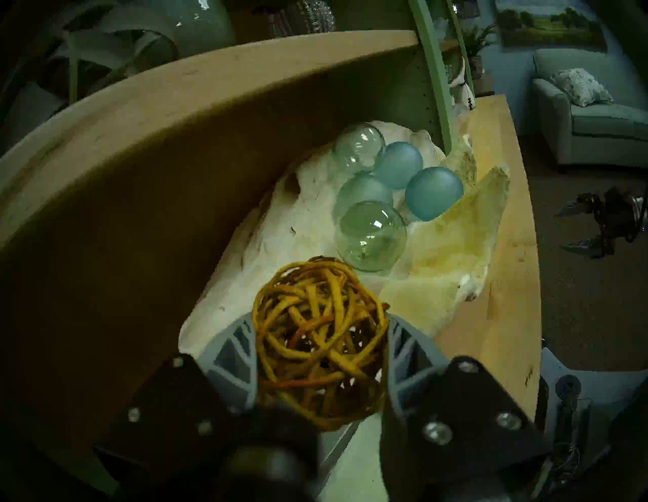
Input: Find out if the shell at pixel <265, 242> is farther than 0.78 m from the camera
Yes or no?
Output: No
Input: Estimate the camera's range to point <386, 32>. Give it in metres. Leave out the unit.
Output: 0.308
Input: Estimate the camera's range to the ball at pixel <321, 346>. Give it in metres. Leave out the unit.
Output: 0.100
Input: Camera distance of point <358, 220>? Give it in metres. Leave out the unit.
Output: 0.347
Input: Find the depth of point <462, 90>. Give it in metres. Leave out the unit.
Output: 0.972
